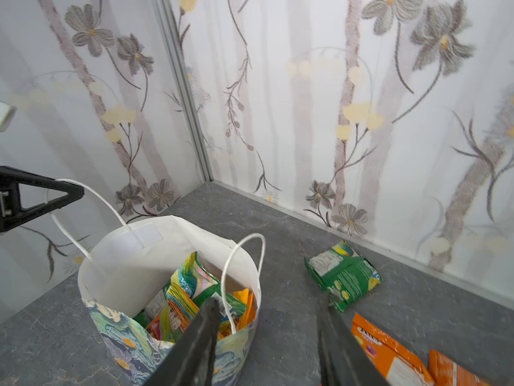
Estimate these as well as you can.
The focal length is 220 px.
Reading the photo row by row from the bottom, which of the orange packet at (402, 367) or the handle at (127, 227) would you reach first?
The orange packet

Which direction in the camera image, right or left, would you advise sending the gripper so it ends up nearer the handle?
Left

In standard image pixel coordinates, would the check x(the handle) > x(the orange packet at (402, 367)) pass?
No

To drag a selection box from the center of the handle to the center of the orange packet at (402, 367) in top-origin pixel coordinates, would the y displacement be negative or positive?
Positive

